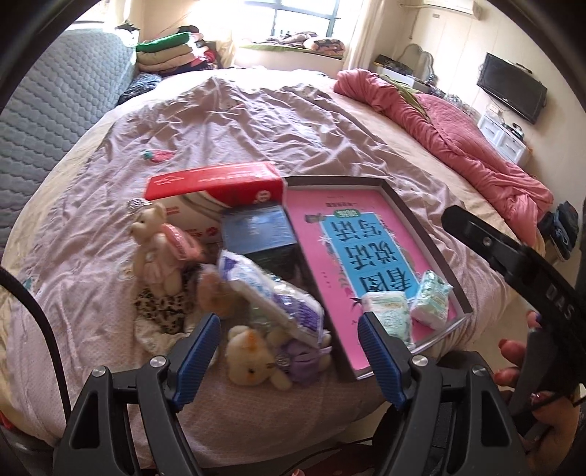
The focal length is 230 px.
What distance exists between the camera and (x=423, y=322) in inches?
9.89

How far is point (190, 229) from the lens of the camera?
26.3cm

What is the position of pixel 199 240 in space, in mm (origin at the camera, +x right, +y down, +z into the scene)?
(-122, -20, 282)

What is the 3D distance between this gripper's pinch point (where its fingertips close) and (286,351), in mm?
84

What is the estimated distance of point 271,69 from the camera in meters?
2.099

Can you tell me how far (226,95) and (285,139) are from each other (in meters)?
0.321

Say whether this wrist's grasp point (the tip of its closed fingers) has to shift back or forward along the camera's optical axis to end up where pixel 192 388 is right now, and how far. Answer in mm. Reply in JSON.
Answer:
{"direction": "back", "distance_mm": 60}

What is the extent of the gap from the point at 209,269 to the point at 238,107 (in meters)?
0.579

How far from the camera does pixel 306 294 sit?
214 mm

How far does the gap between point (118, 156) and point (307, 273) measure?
1.696 ft

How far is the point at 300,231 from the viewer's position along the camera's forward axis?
0.320 meters

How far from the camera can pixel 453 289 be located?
28.3cm

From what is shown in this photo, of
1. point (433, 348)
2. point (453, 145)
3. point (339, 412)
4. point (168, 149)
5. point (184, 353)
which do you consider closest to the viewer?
point (184, 353)

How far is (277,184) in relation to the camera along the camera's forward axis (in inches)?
10.54

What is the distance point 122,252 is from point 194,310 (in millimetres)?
158

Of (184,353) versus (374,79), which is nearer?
(184,353)

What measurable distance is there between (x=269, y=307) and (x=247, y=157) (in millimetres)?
368

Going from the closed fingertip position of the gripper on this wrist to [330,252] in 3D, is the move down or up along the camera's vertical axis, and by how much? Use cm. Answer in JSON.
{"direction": "up", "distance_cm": 3.9}

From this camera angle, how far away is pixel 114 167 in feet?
1.178

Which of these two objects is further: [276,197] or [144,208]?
[276,197]

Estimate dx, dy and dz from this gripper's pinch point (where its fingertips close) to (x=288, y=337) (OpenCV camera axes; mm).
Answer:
(-2, 40, 68)

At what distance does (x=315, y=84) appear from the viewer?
42.02 inches

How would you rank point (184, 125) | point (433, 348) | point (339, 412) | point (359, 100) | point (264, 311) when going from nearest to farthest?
1. point (264, 311)
2. point (339, 412)
3. point (433, 348)
4. point (184, 125)
5. point (359, 100)

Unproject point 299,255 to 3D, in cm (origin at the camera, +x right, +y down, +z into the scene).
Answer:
(1.0, -0.1, 27.0)

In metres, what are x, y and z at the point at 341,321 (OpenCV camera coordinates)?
(0.058, 0.076, 0.248)

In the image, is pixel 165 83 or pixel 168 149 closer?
pixel 168 149

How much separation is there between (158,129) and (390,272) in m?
0.629
